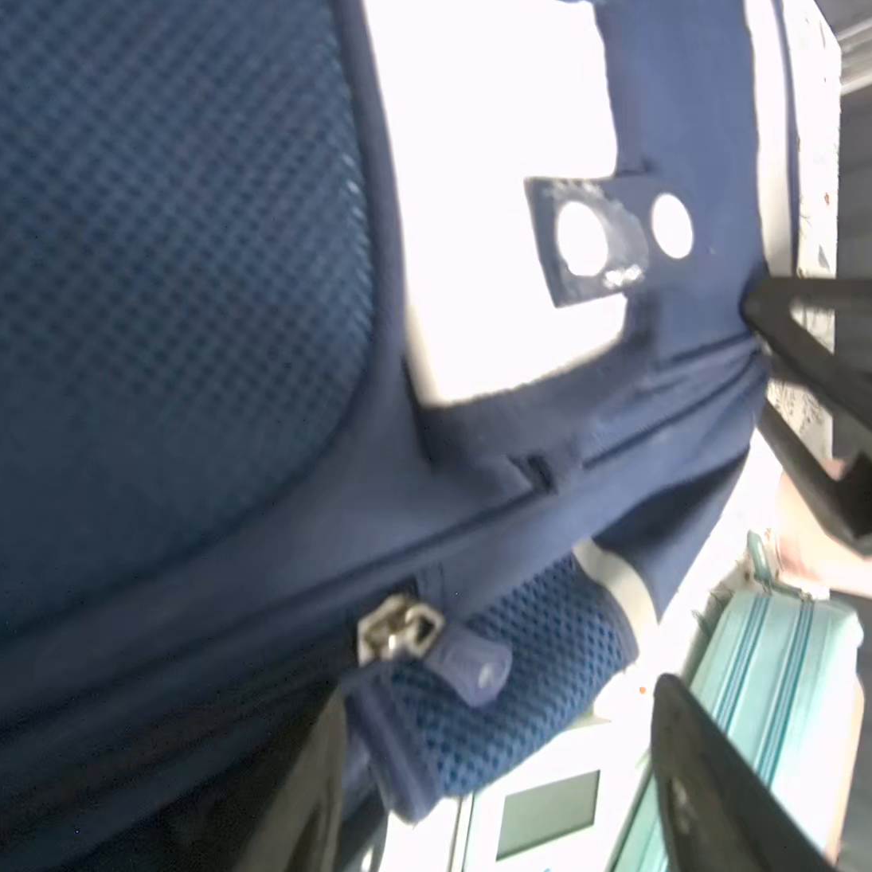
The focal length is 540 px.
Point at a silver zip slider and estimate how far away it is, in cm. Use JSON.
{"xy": [401, 627], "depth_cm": 10.0}
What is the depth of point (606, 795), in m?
0.259
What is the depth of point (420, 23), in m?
0.083
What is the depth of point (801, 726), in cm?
28.1
